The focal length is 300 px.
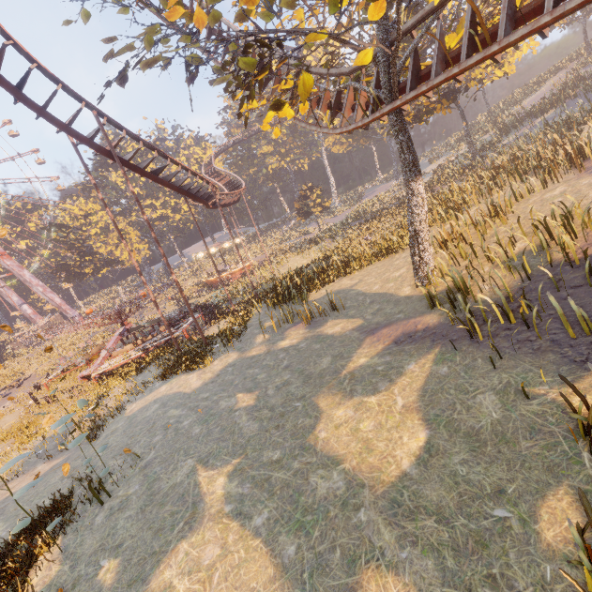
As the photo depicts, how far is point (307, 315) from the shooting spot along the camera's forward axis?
1480 centimetres

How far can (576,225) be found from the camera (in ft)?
31.3

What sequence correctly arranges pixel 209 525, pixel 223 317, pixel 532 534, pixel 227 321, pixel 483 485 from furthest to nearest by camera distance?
pixel 223 317 > pixel 227 321 > pixel 209 525 > pixel 483 485 > pixel 532 534

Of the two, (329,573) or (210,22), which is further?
(210,22)

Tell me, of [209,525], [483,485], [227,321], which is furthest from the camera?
[227,321]

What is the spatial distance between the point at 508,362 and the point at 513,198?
41.0ft

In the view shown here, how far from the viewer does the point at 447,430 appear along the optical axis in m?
5.80

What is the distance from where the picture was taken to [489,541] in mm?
4000

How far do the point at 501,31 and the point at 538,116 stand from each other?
104 ft

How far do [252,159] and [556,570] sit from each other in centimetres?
7391

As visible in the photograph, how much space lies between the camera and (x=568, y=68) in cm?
3824

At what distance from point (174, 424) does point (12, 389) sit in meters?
29.0

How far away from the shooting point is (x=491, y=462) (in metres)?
4.93

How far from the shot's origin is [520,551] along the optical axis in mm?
3794

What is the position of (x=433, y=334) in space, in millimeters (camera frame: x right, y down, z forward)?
(4016, 1124, 8753)

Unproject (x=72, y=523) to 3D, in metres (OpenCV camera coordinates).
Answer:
(-5.29, 5.40, 7.13)

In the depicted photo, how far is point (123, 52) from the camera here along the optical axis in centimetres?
828

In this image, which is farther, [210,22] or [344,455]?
[210,22]

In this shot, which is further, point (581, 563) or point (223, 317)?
point (223, 317)

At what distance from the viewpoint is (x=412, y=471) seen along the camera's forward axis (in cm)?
531

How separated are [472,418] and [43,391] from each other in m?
26.4

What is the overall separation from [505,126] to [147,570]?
4566cm

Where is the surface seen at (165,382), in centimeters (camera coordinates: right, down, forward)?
(-591, 391, 1360)
